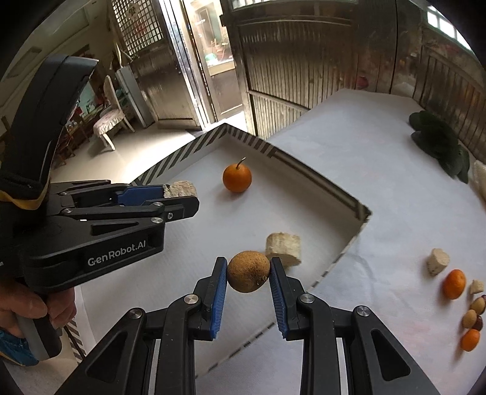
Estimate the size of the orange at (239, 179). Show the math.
Physical size ≈ 3.1 cm
Edges: (231, 164), (245, 190)
Apparent size = √((245 - 231)² + (190 - 164)²) = 30 px
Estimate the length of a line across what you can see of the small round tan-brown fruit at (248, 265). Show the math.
Physical size ≈ 2.6 cm
Edges: (248, 250), (248, 292)
Apparent size = 292 - 250 = 42 px
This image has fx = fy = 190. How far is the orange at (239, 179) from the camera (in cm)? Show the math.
Distance = focal length × physical size / apparent size = 190 × 3.1 / 30 = 19.6 cm
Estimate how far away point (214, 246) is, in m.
0.180
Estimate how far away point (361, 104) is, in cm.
30.6
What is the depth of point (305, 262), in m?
0.157
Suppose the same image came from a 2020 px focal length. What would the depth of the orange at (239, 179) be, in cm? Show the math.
Distance = focal length × physical size / apparent size = 2020 × 3.1 / 30 = 208.7 cm
